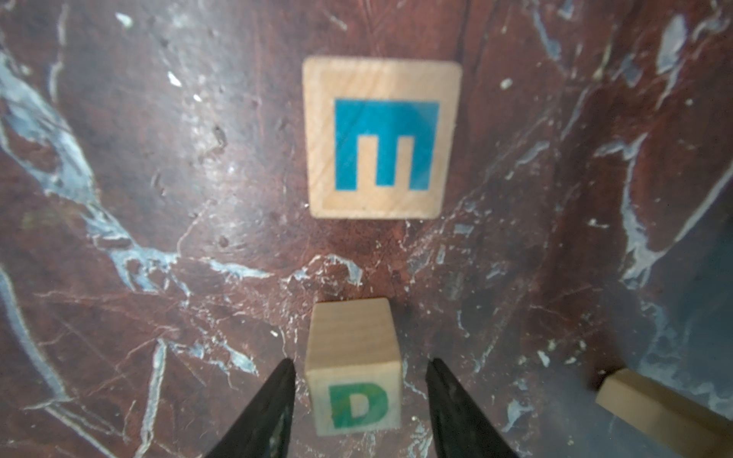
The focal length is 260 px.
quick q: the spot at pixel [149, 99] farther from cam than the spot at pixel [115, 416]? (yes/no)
No.
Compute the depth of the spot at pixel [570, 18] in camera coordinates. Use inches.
Close to 2.8 inches.
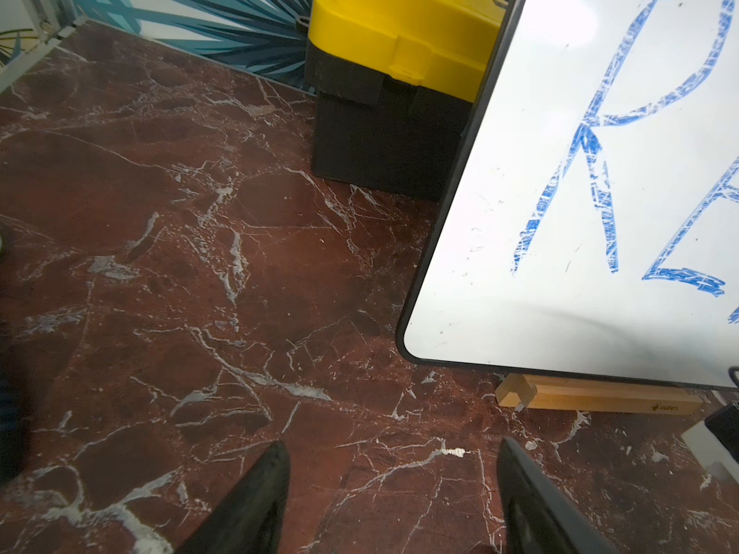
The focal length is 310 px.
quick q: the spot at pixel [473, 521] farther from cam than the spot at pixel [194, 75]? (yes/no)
No.
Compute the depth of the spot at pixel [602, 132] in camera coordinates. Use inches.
Close to 6.0 inches.
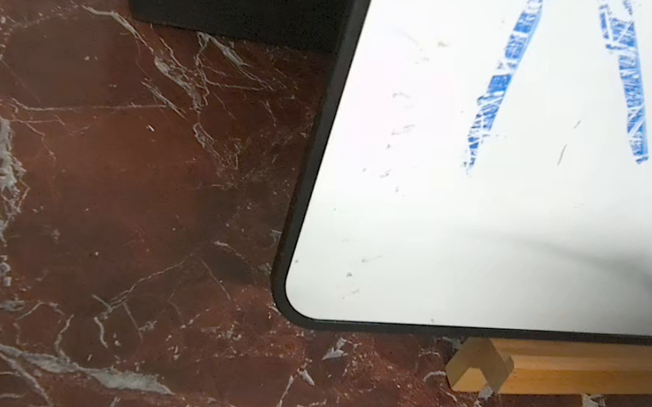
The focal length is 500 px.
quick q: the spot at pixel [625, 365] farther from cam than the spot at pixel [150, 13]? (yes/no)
No.
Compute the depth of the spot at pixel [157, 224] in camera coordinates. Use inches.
Close to 10.3 inches.
